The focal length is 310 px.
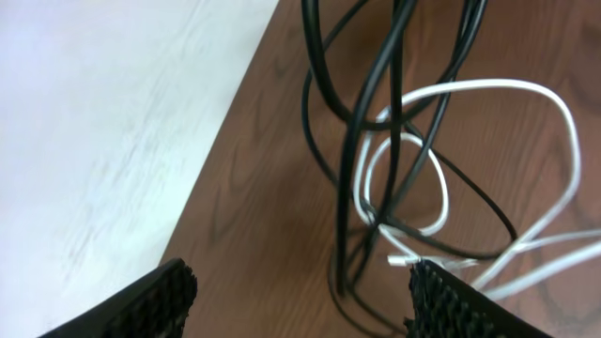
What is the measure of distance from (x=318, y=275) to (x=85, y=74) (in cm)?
42.2

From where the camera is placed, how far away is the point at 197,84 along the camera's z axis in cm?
55.8

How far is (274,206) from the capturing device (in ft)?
1.625

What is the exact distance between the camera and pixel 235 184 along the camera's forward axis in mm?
549

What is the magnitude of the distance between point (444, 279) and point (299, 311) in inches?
14.95

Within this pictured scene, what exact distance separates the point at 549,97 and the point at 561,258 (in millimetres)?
191

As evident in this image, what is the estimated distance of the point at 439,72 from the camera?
1.452 ft

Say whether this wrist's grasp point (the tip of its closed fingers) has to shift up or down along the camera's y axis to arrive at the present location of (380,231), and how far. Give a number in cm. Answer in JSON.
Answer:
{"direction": "down", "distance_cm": 4.8}

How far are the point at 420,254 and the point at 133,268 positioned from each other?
47.3 cm

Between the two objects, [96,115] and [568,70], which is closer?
[568,70]

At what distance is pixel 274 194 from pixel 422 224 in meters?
0.232

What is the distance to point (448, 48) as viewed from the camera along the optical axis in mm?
449

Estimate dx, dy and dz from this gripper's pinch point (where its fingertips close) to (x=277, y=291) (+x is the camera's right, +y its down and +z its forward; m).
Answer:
(-0.035, 0.144, 0.347)

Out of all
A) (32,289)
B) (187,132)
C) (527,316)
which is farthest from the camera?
(187,132)

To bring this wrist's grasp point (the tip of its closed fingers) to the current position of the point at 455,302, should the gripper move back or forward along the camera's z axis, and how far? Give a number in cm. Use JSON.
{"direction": "back", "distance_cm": 2.3}

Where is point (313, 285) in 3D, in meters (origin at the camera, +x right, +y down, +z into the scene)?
(0.015, 0.161, 0.421)

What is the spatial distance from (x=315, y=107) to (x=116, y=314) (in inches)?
19.17

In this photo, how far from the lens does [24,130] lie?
37.3 centimetres

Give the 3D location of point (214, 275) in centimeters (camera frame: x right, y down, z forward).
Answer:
(-14.6, 17.6, 50.3)

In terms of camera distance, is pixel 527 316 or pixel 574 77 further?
pixel 574 77

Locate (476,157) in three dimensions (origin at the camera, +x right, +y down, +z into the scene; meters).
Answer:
(0.219, -0.015, 0.381)

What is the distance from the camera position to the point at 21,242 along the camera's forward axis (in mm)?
394

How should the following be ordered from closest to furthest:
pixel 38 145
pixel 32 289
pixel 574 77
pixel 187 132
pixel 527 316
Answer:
pixel 527 316
pixel 574 77
pixel 38 145
pixel 32 289
pixel 187 132

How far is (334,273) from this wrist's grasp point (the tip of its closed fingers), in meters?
0.334

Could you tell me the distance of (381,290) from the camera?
37.9 centimetres

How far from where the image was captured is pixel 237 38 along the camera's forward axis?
608 millimetres

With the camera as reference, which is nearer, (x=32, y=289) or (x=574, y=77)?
(x=574, y=77)
